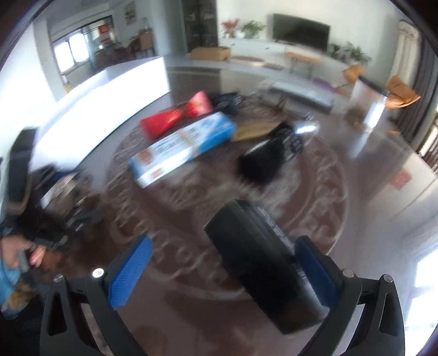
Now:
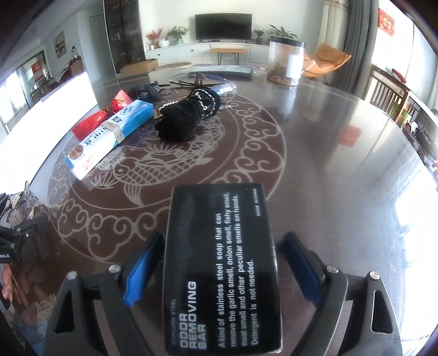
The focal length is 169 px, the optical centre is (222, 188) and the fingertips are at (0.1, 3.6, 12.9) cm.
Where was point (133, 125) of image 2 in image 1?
[210, 144]
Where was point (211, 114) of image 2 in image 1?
[292, 158]
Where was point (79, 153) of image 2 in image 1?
[149, 159]
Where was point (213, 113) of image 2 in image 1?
[293, 157]
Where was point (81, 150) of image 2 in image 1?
[152, 156]
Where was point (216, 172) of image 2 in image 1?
[284, 228]
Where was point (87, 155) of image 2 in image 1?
[158, 165]
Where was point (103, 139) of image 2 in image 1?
[178, 152]
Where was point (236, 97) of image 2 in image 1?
[315, 138]
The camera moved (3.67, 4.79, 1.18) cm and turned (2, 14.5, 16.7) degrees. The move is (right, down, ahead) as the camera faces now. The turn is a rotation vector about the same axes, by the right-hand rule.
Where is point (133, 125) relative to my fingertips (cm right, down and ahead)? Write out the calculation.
Same point in image 1: (210, 144)
Lens distortion: too large to triangulate
Depth ≈ 19.4 cm
Right of the camera ≈ -11.9 cm
Down from the camera ≈ -8.5 cm
Offset = (right, down, depth) − fingertips = (-11.9, -8.5, 19.4) − (0.1, 3.6, 12.9) = (-12.0, -12.1, 6.5) cm
Between the fingers? no
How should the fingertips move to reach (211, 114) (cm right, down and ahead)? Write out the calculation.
Same point in image 1: (292, 158)
Lens distortion: small
Corrected for the turn = (292, 158) rotated by (-2, -14.5, -16.7) degrees = (236, 154)
Shift in y = 154 − 114 = 40 px
Pixels from centre = 154 − 188 = -34 px
Depth = (focal length × move down − pixels from centre × move ahead) / shift = (169 × 4.79 − (-34) × 1.18) / 40 = (809.51 − (-40.12)) / 40 = 849.63 / 40 = 21.2 cm
Right of the camera ≈ -1.4 cm
Down from the camera ≈ -10.0 cm
Offset = (right, down, depth) − fingertips = (-1.4, -10.0, 21.2) − (0.1, 3.6, 12.9) = (-1.5, -13.6, 8.3) cm
Between the fingers? no
